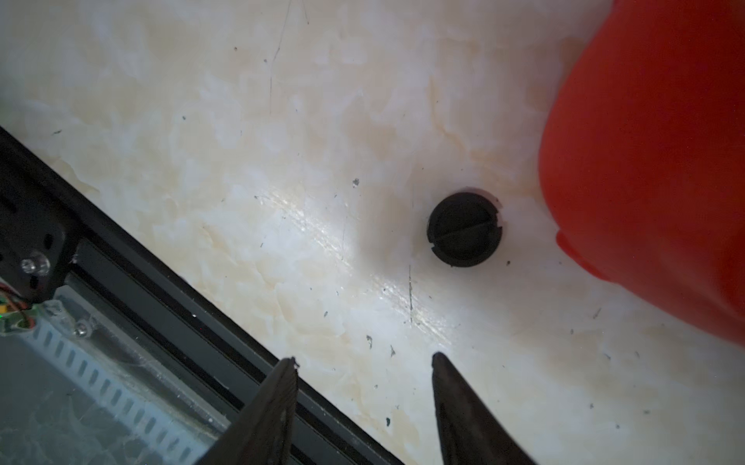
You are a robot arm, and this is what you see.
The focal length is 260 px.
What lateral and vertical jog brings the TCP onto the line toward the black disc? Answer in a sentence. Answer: Shift it 5.0 centimetres right and 2.5 centimetres up.
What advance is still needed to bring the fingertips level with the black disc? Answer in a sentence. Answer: The black disc is 5.3 centimetres ahead.
